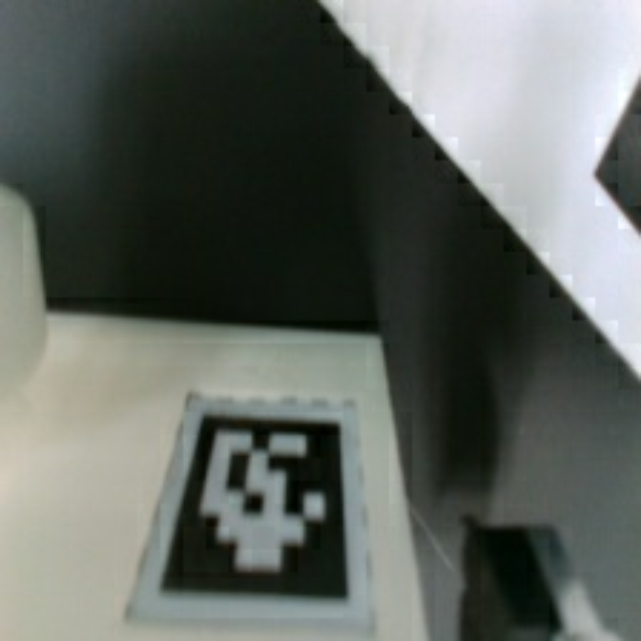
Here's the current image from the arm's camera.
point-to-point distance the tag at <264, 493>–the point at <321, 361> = 0.9 in
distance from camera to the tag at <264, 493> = 2.4 in
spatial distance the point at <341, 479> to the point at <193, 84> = 1.7 in
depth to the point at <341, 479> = 2.5 in
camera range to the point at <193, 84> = 2.9 in
